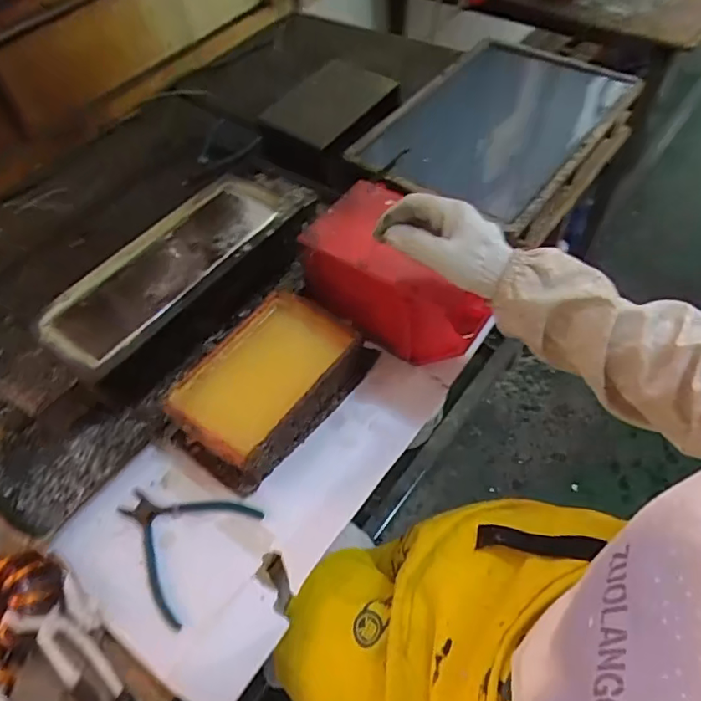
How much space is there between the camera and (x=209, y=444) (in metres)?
0.535

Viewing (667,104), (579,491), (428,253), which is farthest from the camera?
(667,104)

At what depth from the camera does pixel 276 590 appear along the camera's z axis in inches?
20.10

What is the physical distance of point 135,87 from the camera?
3.480 feet

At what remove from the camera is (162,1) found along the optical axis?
3.179ft

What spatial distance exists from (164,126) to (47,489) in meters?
0.743

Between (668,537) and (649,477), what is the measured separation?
1.214 m

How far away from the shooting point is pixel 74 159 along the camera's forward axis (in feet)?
3.217

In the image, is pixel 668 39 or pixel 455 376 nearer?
pixel 455 376

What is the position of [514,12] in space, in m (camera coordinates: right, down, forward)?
(0.371, -0.767, 1.192)

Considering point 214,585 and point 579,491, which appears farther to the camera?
point 579,491

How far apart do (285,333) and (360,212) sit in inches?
6.83

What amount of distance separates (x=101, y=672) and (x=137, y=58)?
1059mm

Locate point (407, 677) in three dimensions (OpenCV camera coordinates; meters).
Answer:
(0.049, 0.281, 0.452)

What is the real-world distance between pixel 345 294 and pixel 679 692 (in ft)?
1.620

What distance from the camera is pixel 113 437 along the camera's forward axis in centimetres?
60.3

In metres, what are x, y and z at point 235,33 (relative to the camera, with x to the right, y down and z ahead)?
(-0.275, -0.759, 1.258)

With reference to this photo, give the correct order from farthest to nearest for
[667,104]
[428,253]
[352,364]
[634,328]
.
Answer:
[667,104] → [352,364] → [428,253] → [634,328]

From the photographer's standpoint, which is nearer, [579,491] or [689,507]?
[689,507]

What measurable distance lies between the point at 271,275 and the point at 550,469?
3.167 ft

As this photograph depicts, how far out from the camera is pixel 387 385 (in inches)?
24.55

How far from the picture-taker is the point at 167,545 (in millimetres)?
528

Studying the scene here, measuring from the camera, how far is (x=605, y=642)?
0.810 feet
